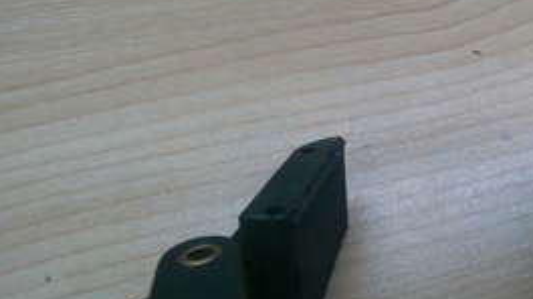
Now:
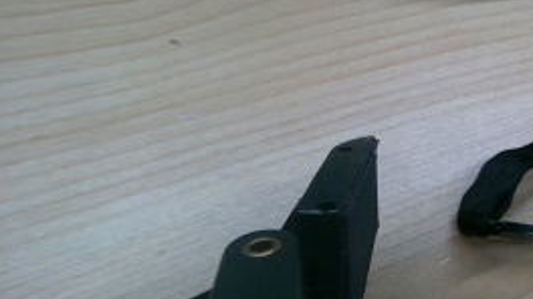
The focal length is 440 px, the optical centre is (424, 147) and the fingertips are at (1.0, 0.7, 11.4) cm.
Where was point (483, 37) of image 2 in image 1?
out of view
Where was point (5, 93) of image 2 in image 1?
[336, 99]
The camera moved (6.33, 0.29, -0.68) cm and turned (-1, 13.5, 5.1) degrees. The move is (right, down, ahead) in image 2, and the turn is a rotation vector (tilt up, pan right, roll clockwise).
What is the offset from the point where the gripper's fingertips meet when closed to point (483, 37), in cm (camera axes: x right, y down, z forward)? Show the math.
Same point in image 1: out of view, so can't triangulate
Depth ≈ 17.2 cm
Right of the camera = (x − centre x) × depth / focal length = (483 − 424) × 17.2 / 440 = 2.3 cm
Down from the camera = (y − centre y) × depth / focal length = (37 − 147) × 17.2 / 440 = -4.3 cm
From the fingertips = (right, down, depth) − fingertips = (2.3, -4.3, 17.2) − (1.0, 0.7, 11.4) = (1.3, -5.0, 5.8) cm
Between the fingers? no
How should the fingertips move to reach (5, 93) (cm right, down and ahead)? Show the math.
Same point in image 1: (336, 99)
Lens distortion: small
With the camera's turn undone = (336, 99) rotated by (1, -13.5, -5.1) degrees = (216, 101)
Shift in x = 216 − 5 = 211 px
Pixels from centre = 216 − 424 = -208 px
Depth = (focal length × move right − pixels from centre × move ahead) / shift = (440 × 6.33 − (-208) × (-0.68)) / 211 = (2785.2 − 141.44) / 211 = 2643.76 / 211 = 12.5 cm
Right of the camera = (x − centre x) × depth / focal length = (5 − 424) × 12.5 / 440 = -11.9 cm
Down from the camera = (y − centre y) × depth / focal length = (93 − 147) × 12.5 / 440 = -1.5 cm
From the fingertips = (right, down, depth) − fingertips = (-11.9, -1.5, 12.5) − (1.0, 0.7, 11.4) = (-12.9, -2.2, 1.1) cm
Between the fingers? no
